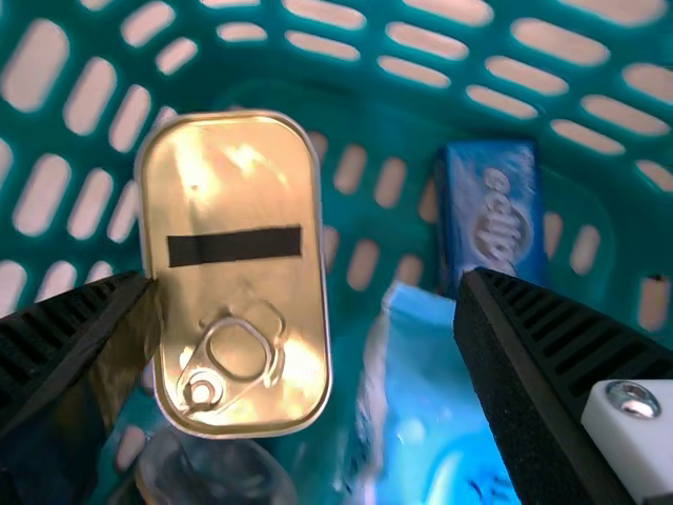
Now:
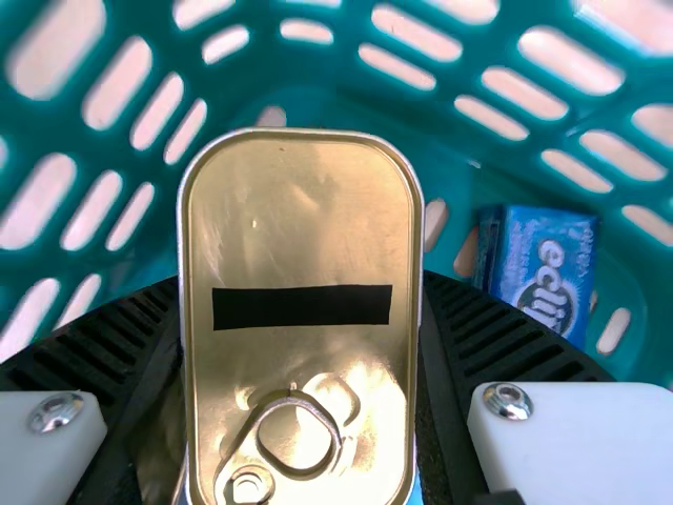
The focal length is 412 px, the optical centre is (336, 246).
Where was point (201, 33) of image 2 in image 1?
[152, 48]
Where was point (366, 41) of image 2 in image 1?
[289, 29]
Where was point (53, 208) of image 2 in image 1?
[56, 201]
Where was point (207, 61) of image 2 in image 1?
[166, 72]
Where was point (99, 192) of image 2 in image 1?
[93, 187]
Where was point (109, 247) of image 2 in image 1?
[112, 238]
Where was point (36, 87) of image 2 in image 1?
[23, 103]
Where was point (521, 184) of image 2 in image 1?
[463, 127]
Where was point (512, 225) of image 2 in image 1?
[454, 160]
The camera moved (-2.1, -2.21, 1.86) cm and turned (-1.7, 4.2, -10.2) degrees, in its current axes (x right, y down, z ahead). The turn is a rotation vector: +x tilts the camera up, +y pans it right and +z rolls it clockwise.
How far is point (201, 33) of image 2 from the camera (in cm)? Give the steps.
In image 1: (152, 48)
Lens distortion: small
With the camera's turn undone = (152, 48) rotated by (1.7, -4.2, 10.2) degrees = (153, -8)
Shift in x = 153 - 201 = -48 px
Pixels from centre = 153 - 336 = -183 px
Depth = (focal length · move right - pixels from centre · move ahead) / shift = (412 · (-2.1) - (-183) · 1.86) / (-48) = (-865.2 - (-340.38)) / (-48) = -524.82 / (-48) = 10.9 cm
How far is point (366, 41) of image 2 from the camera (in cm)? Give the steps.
In image 1: (289, 29)
Lens distortion: small
With the camera's turn undone = (289, 29) rotated by (1.7, -4.2, 10.2) degrees = (299, 4)
Shift in x = 299 - 366 = -67 px
Pixels from centre = 299 - 336 = -37 px
Depth = (focal length · move right - pixels from centre · move ahead) / shift = (412 · (-2.1) - (-37) · 1.86) / (-67) = (-865.2 - (-68.82)) / (-67) = -796.38 / (-67) = 11.9 cm
